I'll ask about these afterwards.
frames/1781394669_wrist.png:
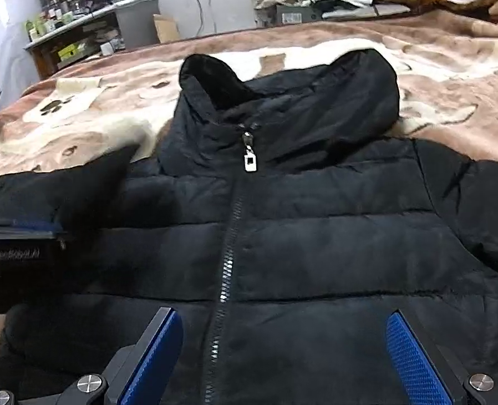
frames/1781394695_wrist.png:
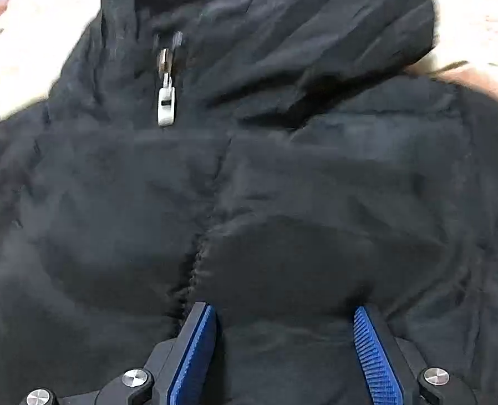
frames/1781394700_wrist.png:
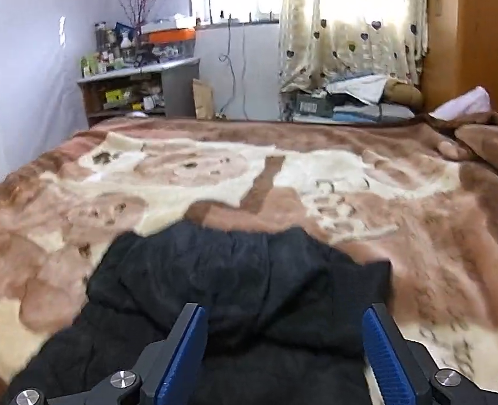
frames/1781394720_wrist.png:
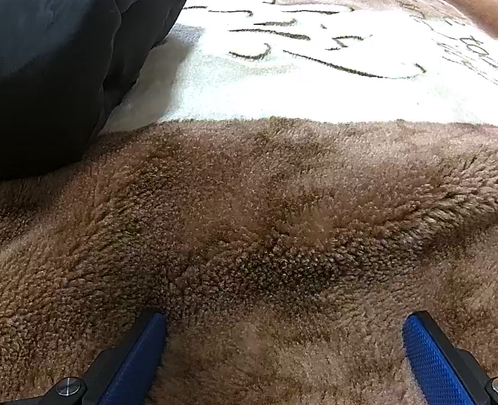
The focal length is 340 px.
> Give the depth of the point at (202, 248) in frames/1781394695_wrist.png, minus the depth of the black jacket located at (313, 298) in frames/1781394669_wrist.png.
-107mm
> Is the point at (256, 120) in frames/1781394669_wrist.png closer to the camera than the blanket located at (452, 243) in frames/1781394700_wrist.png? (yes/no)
yes
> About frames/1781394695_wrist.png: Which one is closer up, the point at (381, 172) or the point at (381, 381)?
the point at (381, 381)
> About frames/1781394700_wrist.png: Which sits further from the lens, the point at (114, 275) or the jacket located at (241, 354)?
the point at (114, 275)
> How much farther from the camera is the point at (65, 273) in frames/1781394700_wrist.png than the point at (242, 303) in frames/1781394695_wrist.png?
557mm
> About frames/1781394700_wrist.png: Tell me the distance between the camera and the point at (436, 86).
1462mm
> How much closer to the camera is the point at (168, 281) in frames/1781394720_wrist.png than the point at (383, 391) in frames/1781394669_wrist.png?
51mm
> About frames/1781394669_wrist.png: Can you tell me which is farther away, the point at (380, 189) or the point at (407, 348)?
the point at (380, 189)
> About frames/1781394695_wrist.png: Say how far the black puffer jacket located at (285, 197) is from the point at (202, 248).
36mm
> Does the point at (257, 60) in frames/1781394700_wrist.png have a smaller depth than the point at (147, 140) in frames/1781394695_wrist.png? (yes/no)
no
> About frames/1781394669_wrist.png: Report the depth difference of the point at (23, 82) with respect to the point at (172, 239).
1379mm
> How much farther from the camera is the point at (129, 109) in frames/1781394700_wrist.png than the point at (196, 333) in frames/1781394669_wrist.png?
1914mm
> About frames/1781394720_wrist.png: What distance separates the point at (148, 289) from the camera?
107mm
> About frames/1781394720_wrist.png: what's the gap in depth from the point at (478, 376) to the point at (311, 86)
126mm
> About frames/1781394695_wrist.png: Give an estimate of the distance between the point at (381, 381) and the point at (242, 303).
53mm
